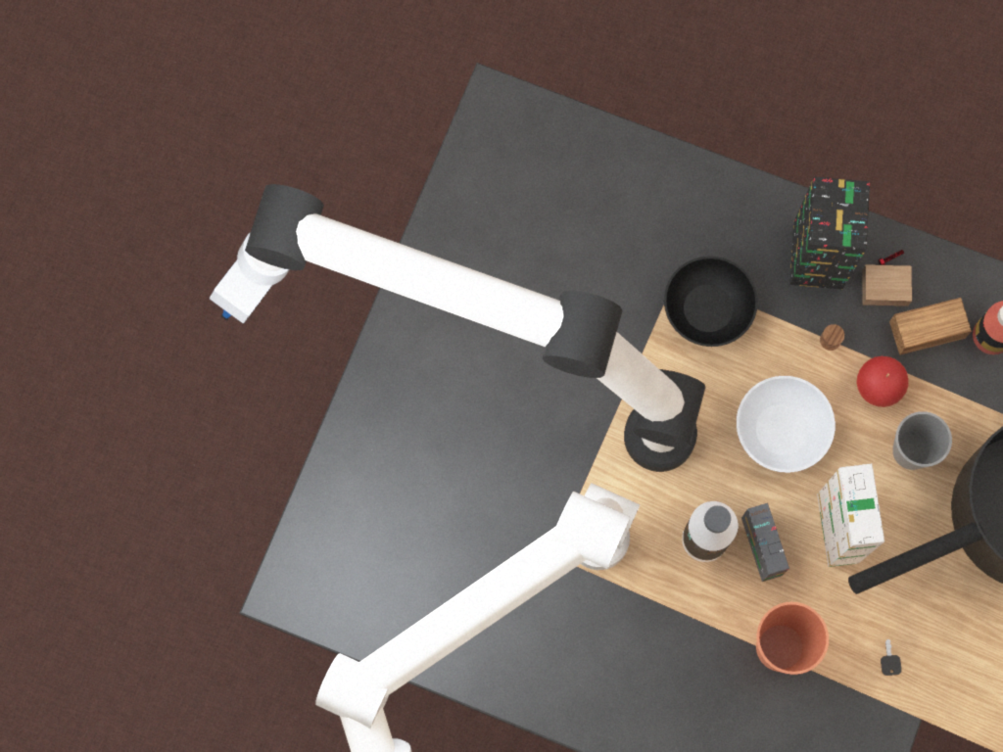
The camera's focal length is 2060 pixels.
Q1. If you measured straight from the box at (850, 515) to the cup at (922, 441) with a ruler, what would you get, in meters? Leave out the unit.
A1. 0.25

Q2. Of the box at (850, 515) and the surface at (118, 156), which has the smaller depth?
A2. box at (850, 515)

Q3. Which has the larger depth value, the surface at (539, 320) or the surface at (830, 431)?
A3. surface at (830, 431)

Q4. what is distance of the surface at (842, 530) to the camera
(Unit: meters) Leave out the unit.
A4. 2.37

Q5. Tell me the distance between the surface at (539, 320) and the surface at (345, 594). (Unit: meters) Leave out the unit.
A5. 0.53

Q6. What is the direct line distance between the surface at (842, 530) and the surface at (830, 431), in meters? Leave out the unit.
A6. 0.17

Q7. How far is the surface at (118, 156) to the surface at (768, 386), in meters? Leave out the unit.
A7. 1.38

